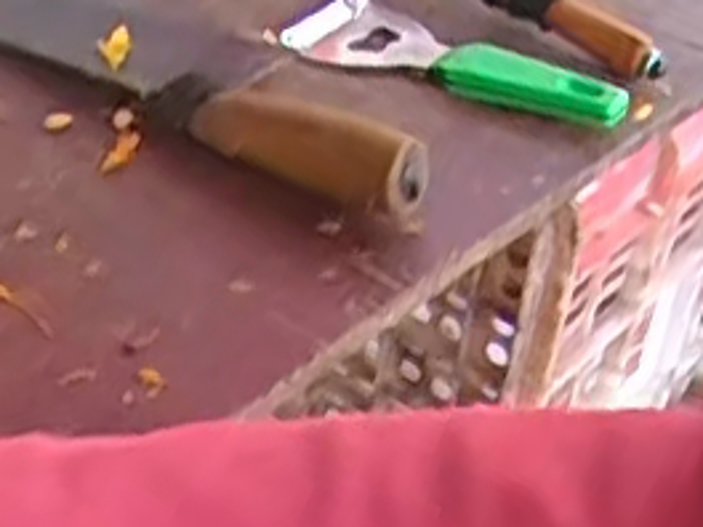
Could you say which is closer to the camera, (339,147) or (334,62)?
(339,147)

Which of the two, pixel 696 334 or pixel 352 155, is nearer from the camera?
pixel 352 155

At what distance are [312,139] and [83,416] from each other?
0.439ft

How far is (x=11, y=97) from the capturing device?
0.596 meters

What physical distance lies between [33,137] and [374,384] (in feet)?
0.853

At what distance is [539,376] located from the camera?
711 millimetres

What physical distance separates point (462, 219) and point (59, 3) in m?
0.220

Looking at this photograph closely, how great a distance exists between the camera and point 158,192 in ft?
1.839

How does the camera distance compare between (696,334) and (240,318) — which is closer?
(240,318)

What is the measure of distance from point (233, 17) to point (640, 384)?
0.356 metres

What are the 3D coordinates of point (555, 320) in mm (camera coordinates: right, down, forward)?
(92, 26, 685)

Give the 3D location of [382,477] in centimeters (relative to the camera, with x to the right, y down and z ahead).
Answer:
(0.5, 3.8, 26.9)

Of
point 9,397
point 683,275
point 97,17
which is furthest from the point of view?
point 683,275

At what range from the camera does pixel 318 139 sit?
0.540m

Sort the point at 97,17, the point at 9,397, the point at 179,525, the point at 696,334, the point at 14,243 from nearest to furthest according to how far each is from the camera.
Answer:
1. the point at 179,525
2. the point at 9,397
3. the point at 14,243
4. the point at 97,17
5. the point at 696,334

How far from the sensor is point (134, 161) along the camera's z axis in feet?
1.889

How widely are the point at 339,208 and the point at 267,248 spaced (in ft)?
0.098

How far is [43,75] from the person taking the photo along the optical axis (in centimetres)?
60.6

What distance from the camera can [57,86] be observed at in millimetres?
601

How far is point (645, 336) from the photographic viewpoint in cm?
84.0

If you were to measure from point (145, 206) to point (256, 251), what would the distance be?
0.054m

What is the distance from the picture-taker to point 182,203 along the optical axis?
0.554 metres

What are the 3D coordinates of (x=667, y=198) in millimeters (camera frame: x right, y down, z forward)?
(152, -31, 732)
